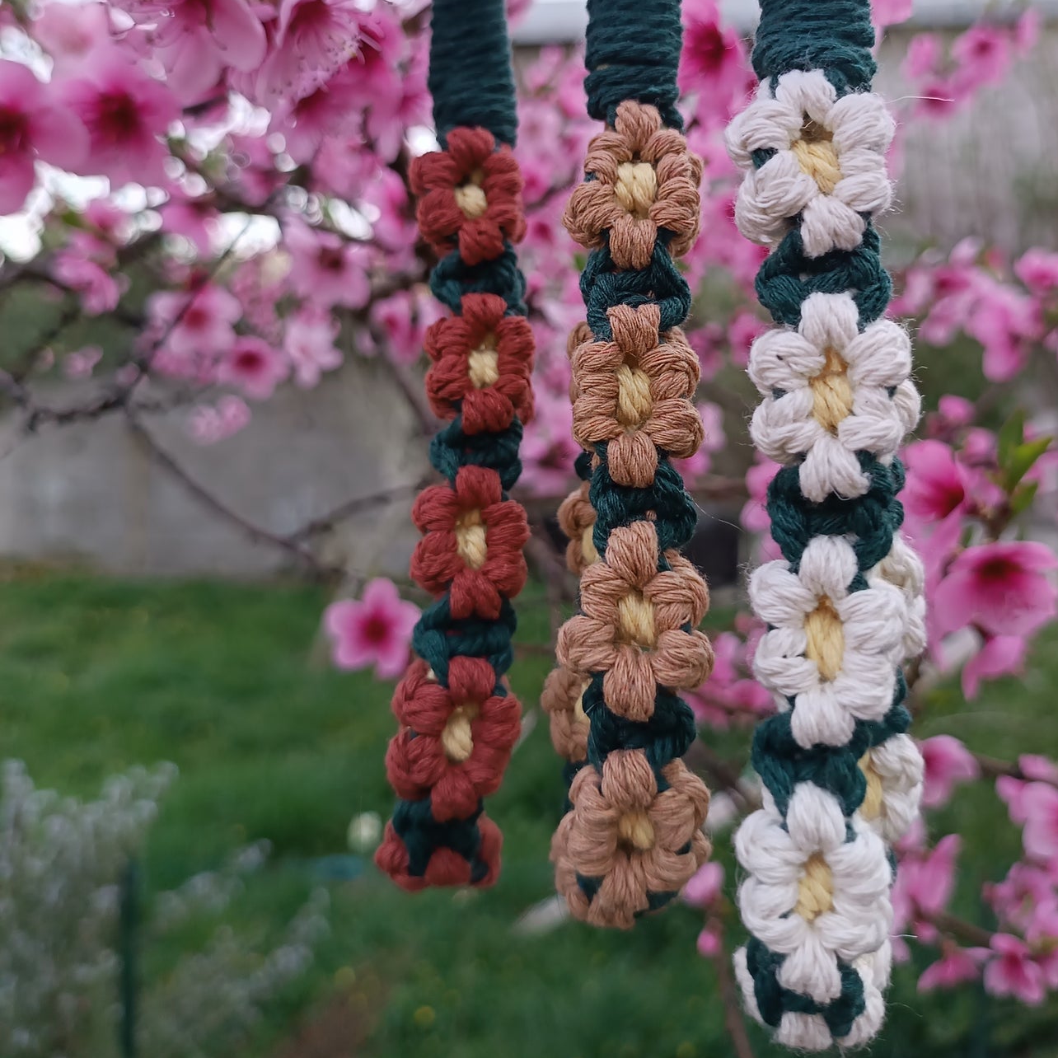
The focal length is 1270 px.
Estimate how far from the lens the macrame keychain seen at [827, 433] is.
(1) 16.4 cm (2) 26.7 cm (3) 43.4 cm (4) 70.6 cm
1
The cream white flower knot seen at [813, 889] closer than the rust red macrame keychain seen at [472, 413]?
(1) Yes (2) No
1
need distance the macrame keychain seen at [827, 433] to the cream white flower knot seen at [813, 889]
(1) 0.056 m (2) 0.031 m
1
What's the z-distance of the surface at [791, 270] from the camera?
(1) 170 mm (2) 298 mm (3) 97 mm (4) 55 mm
1
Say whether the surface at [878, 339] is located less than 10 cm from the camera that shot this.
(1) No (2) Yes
1
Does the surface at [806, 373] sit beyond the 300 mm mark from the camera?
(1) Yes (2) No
2
